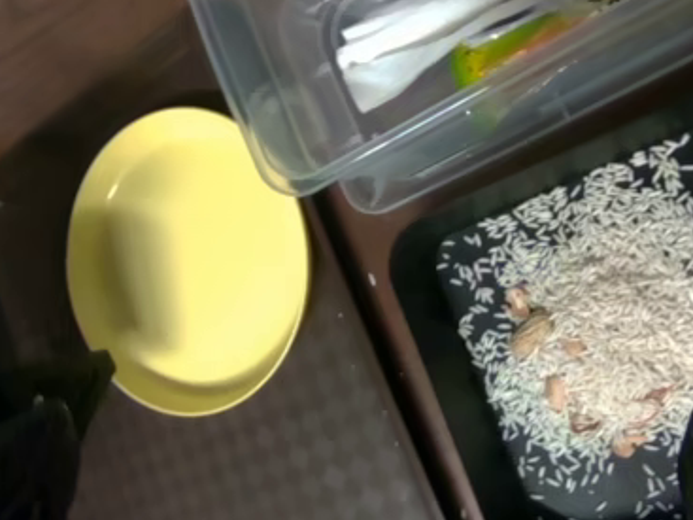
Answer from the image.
### what depth is pixel (354, 439) at
(Unit: centimeters) Reply in plain English.
The depth is 34.7 centimetres.

### Of pixel (667, 447) and pixel (342, 360), which one is farther from the camera? Reply in plain English.
It would be pixel (342, 360).

### Which one is more distant from the lens: pixel (431, 394) or pixel (616, 186)? Reply in plain English.
My answer is pixel (431, 394).

### Depth to pixel (533, 244), please. (Unit: centimeters) Reply in plain English.
I'd estimate 29.7 centimetres.

### How far off is pixel (342, 360) from pixel (667, 447) (centimeters)? Reply in plain English.
Best guess: 16.7 centimetres.

### Estimate depth: pixel (663, 171). (Unit: centimeters) Reply in plain English.
The camera is 26.8 centimetres from pixel (663, 171).

